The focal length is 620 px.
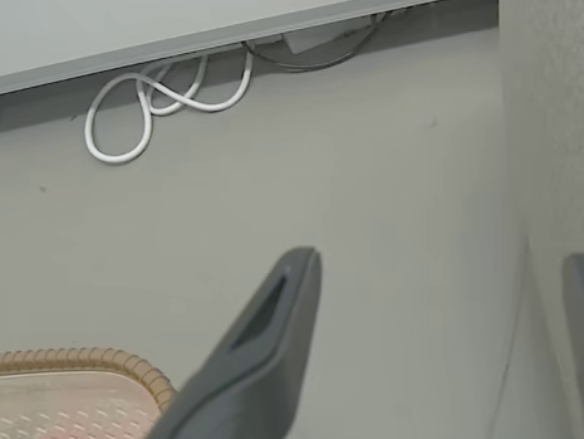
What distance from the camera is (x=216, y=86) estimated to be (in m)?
0.766

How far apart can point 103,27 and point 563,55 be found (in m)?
0.591

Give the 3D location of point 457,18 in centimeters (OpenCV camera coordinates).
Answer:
(19.7, -24.5, 72.3)

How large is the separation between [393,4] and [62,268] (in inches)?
16.74

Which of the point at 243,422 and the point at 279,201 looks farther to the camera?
the point at 279,201

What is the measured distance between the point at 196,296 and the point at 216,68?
33.1cm

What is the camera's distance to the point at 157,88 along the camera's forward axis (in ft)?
2.553

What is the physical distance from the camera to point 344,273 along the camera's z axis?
0.533m

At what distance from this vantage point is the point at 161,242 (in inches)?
24.71

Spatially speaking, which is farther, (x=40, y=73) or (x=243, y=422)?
(x=40, y=73)

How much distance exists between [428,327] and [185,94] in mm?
436

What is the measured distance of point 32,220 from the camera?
0.708 metres

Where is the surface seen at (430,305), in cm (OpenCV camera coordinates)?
(10.9, 6.9, 48.4)

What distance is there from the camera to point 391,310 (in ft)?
1.620

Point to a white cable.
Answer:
(162, 98)

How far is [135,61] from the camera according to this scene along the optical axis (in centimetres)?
73.1

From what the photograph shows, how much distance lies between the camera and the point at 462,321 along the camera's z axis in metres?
0.465

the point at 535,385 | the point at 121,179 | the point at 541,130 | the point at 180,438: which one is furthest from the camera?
the point at 121,179
